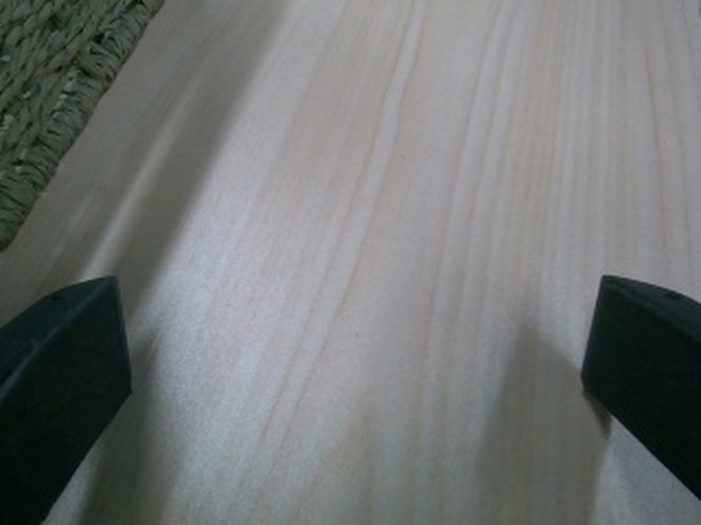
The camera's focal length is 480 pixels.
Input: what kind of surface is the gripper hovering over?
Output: pale wood with visible grain
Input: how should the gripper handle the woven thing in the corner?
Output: grip its edge gently
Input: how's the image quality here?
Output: it's a bit soft and grainy, with dim, cool light and some soft shadows.
Input: I need to know: is the spot at (625, 362) nearer the camera than the spot at (467, 320) is?
Output: Yes.
Input: How far is the spot at (515, 386) from me, looking through this camera?
Output: 10.1 centimetres.
Input: Which is farther from the spot the photo was taken from, the spot at (658, 86) or the bare pale wood-grain table at (393, 219)?
Output: The spot at (658, 86).
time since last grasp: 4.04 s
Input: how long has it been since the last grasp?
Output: 4.04 s
